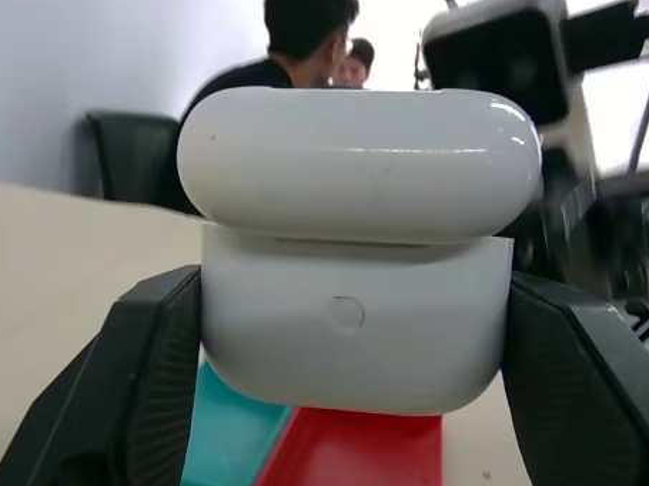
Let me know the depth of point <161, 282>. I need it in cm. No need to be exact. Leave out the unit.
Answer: 9
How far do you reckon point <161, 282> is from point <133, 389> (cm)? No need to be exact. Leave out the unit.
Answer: 3
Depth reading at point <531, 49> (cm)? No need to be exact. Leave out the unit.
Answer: 18
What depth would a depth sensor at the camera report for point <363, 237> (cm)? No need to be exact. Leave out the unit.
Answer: 9
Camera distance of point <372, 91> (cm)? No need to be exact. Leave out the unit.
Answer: 9
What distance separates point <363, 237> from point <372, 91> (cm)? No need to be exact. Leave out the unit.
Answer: 2
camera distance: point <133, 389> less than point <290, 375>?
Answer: Yes
